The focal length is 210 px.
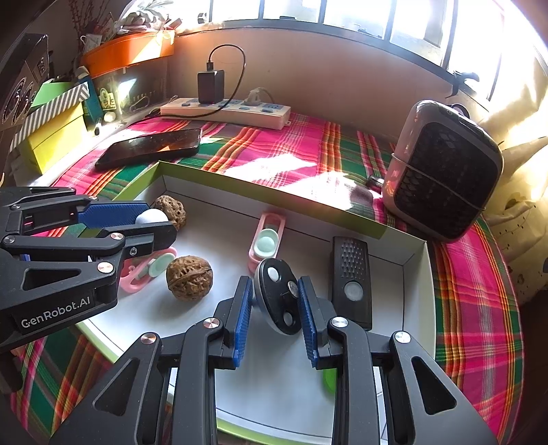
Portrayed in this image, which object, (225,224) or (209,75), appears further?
(209,75)

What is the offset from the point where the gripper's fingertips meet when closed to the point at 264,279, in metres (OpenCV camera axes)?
(-0.005, -0.010, -0.022)

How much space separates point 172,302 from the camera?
0.397 ft

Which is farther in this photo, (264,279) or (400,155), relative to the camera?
(400,155)

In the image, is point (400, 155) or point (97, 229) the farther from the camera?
point (400, 155)

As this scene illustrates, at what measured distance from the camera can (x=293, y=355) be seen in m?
0.108

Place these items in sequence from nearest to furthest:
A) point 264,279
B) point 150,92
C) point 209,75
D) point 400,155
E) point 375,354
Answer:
point 375,354 < point 264,279 < point 400,155 < point 209,75 < point 150,92

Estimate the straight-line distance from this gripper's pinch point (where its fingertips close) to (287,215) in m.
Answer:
0.058

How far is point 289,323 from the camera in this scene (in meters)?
0.101

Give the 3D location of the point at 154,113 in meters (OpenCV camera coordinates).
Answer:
(-0.263, -0.260, 0.366)

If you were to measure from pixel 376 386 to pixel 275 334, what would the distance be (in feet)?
0.251

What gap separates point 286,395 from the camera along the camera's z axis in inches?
3.58

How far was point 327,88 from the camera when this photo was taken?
36.0 cm

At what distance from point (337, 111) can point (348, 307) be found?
1.371ft

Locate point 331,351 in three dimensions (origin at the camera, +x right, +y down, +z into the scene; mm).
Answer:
(21, 44, 65)

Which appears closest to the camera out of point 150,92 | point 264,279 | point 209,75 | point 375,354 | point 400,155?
point 375,354

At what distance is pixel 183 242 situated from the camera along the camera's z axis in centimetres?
15.3

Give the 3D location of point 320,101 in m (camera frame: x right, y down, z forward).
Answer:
(0.104, -0.275, 0.384)

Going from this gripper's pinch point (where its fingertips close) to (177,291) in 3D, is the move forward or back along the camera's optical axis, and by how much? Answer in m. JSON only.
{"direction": "back", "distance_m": 0.020}

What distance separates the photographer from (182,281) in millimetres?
109

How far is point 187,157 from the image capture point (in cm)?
23.7

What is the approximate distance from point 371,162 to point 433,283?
0.672 feet

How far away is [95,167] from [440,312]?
0.432 meters

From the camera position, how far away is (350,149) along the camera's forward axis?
304 millimetres

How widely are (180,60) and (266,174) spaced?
482 millimetres

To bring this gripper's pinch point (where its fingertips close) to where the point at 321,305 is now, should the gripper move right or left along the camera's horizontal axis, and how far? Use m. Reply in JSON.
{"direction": "right", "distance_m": 0.021}

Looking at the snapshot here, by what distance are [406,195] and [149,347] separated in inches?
8.71
